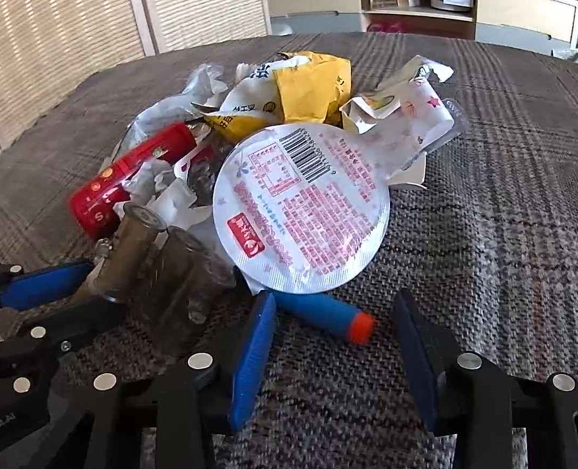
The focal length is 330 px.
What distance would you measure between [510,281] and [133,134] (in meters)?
0.230

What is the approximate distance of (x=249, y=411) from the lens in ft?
0.264

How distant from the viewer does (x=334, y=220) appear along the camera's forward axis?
0.404 ft

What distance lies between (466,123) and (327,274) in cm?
17.1

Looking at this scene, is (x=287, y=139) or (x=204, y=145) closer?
(x=287, y=139)

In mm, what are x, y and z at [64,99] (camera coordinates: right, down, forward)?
(-450, -250, 494)

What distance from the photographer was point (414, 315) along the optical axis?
0.302 ft

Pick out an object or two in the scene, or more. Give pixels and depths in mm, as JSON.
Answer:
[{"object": "blue foam dart", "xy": [327, 314], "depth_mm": 114}, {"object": "TV cabinet", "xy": [418, 1], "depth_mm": 1115}, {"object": "round printed lid", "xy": [303, 205], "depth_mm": 125}]

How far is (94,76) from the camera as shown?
57.1 centimetres

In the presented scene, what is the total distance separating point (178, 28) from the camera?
2.267 feet

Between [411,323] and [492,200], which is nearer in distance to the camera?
[411,323]

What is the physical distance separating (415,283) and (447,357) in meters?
0.057

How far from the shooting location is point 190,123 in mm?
201

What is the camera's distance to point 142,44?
64.1 centimetres

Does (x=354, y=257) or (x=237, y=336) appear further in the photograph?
(x=354, y=257)

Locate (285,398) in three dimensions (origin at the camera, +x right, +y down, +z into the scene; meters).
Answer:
(-0.002, 0.057, 0.105)

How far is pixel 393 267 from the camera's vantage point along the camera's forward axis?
13.4cm

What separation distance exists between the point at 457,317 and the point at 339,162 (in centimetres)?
7.7
